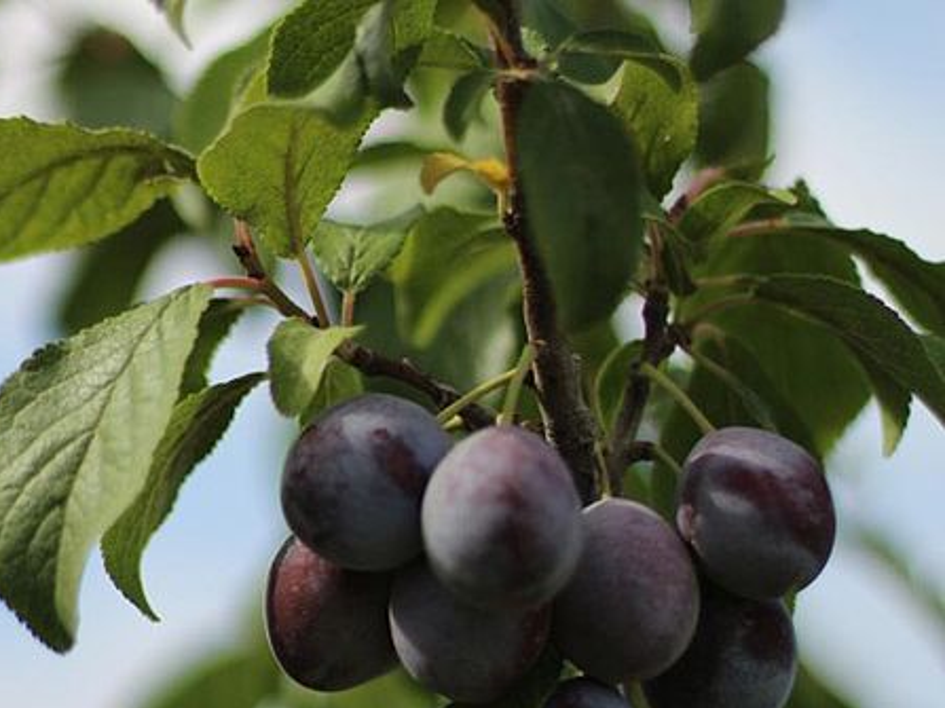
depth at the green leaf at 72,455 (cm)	66.2
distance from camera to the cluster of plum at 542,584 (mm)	626
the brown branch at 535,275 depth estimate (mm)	668
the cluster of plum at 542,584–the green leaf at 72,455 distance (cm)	10.2
